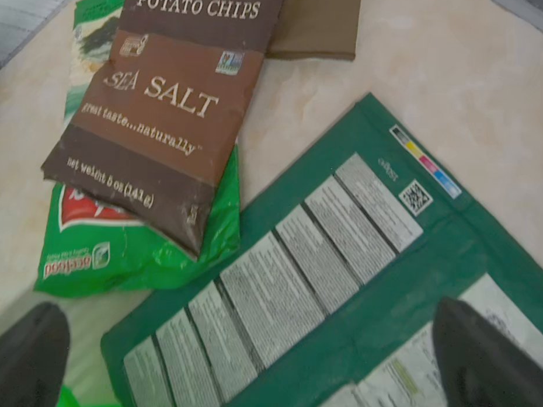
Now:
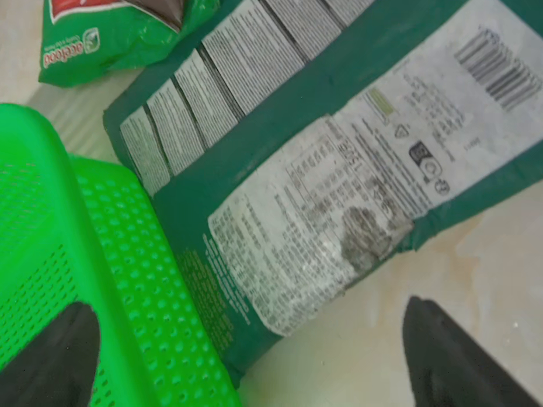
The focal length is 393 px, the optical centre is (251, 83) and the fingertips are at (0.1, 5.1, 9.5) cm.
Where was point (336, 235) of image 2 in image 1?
out of view
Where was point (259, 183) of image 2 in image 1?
out of view
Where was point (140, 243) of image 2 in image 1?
out of view
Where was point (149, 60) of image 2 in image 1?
[162, 285]
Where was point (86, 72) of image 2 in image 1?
[89, 286]
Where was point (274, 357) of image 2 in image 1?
out of view
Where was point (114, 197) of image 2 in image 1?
out of view
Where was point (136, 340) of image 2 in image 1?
out of view
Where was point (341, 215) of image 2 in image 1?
out of view
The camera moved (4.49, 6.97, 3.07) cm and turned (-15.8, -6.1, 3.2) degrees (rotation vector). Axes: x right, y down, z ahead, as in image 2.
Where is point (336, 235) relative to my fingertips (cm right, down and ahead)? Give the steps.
Match in image 1: out of view, so can't triangulate
Estimated depth ≈ 19.1 cm
Right of the camera ≈ 4.1 cm
Down from the camera ≈ 6.8 cm
From the fingertips = (right, down, depth) − fingertips = (4.1, 6.8, 19.1) − (0.1, 5.1, 9.5) = (4.0, 1.7, 9.6) cm
Would the fingertips close on that exact spot? no
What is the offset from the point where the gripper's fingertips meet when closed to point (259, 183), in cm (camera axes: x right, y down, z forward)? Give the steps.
Match in image 1: out of view, so can't triangulate
Estimated depth ≈ 21.6 cm
Right of the camera ≈ 0.4 cm
Down from the camera ≈ 5.1 cm
From the fingertips = (right, down, depth) − fingertips = (0.4, 5.1, 21.6) − (0.1, 5.1, 9.5) = (0.3, 0.0, 12.1) cm
Would the fingertips close on that exact spot? no
